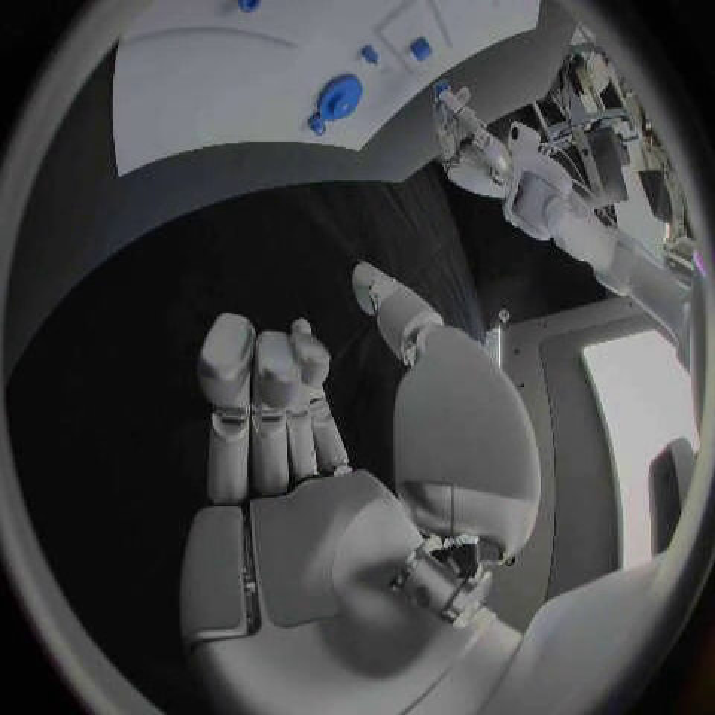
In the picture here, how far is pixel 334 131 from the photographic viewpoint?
9.62 inches

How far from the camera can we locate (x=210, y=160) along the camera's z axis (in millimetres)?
158
